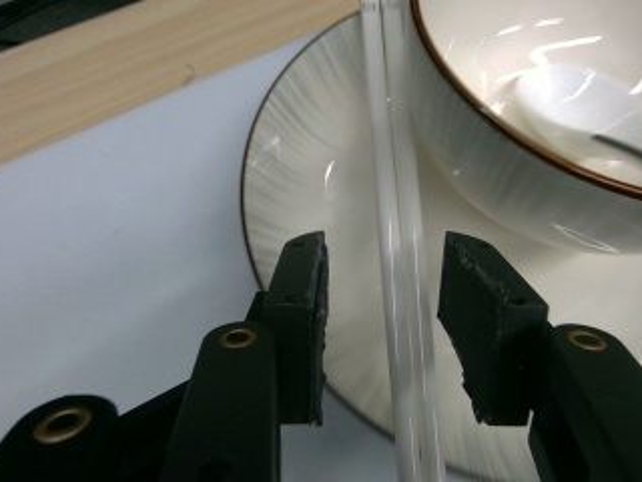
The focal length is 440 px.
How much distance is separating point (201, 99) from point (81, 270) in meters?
0.085

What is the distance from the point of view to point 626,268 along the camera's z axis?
0.143 metres

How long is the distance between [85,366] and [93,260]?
0.126ft

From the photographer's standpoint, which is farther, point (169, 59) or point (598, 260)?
point (169, 59)

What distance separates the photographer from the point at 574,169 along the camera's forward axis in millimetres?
83

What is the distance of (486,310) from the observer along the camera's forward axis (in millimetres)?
73

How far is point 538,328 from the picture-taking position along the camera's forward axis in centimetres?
6.8

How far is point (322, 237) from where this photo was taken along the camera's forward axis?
0.096 m

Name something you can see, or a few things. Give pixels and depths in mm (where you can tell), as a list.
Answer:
- cup (564, 111): 139 mm
- clear stirring rod (400, 302)
- saucer (303, 181): 156 mm

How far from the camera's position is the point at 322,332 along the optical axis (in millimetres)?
80

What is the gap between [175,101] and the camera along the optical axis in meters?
0.192

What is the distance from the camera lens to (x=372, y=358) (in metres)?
0.120

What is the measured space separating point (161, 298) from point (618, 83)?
17.4 centimetres

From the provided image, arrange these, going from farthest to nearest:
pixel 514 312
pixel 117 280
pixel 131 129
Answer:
pixel 131 129 → pixel 117 280 → pixel 514 312

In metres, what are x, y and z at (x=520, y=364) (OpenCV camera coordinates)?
(0.033, 0.020, 0.070)

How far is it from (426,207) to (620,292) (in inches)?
2.80

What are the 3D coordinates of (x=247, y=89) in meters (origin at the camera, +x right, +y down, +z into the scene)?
(-0.032, -0.066, 0.193)
